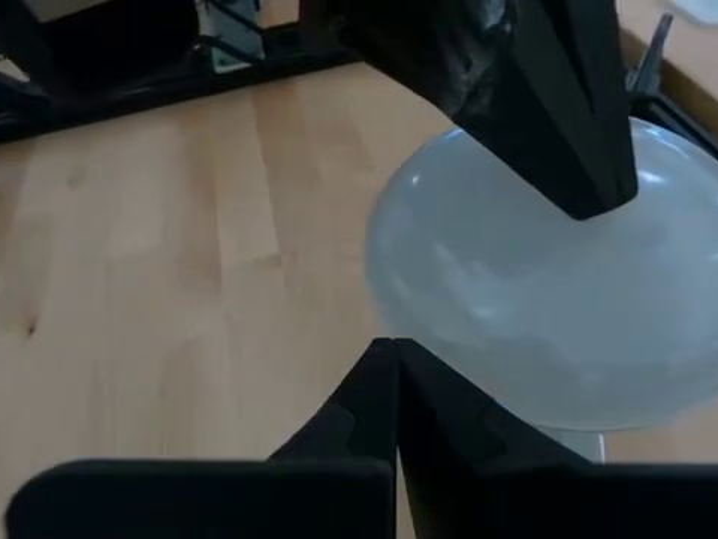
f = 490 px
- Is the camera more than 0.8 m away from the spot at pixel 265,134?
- Nope.
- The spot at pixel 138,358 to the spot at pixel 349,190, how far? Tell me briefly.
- Roughly 0.189 m.
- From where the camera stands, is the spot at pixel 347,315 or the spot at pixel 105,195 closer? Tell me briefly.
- Looks like the spot at pixel 347,315.
